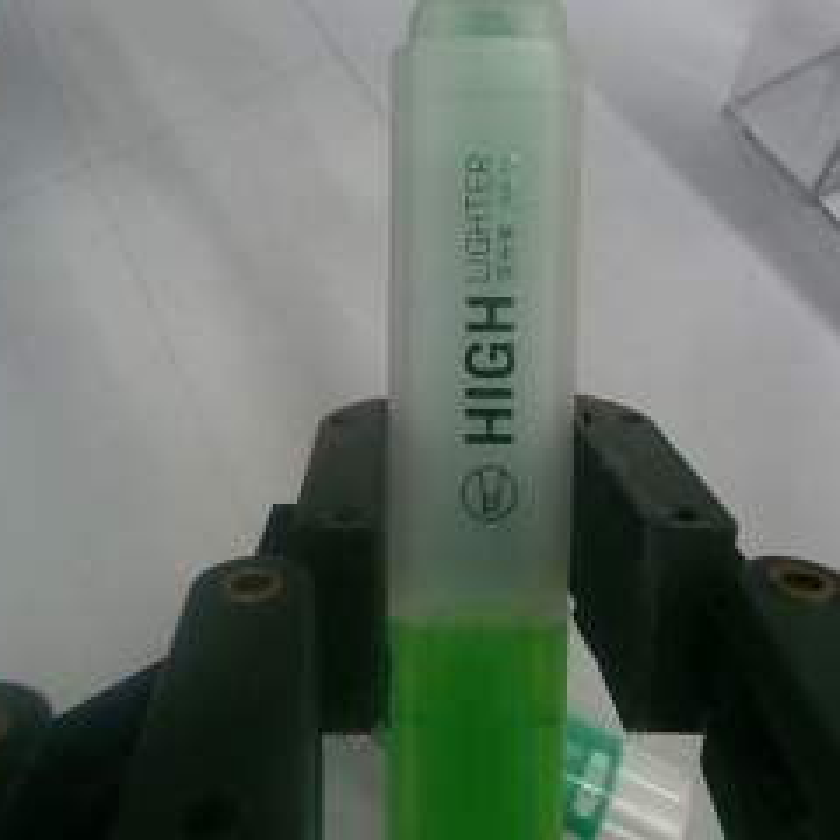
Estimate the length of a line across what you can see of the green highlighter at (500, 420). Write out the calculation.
Actual size: about 2.0 cm
Edge pixels: (393, 419), (571, 421)
Size in the image = sqrt((571 - 393)^2 + (421 - 419)^2) = 178 px
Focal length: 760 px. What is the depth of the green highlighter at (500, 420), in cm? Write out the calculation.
Distance from the camera = focal length * actual size / size in the image = 760 * 2.0 / 178 = 8.5 cm
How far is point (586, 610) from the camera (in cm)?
8.8
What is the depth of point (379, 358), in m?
0.210
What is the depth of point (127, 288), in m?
0.227
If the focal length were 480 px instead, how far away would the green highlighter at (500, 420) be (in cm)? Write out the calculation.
Distance from the camera = focal length * actual size / size in the image = 480 * 2.0 / 178 = 5.4 cm
